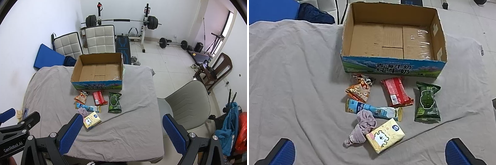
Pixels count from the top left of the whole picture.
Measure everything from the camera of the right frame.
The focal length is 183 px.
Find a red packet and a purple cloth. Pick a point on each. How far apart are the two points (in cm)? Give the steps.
Red packet: at (396, 92), depth ≈ 56.3 cm
Purple cloth: at (362, 126), depth ≈ 49.8 cm
Gap in the image plane ≈ 14.0 cm
Depth gap = 56.3 - 49.8 = 6.5 cm
Straight-line distance = sqrt(gap in the image plane^2 + depth gap^2) = sqrt(14.0^2 + 6.5^2) = 15.4 cm
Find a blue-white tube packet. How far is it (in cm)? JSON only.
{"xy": [373, 109], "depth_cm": 53.7}
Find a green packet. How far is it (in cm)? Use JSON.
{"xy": [427, 102], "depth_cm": 53.4}
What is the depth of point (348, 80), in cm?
60.6
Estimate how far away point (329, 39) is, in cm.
68.6
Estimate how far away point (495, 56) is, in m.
1.529
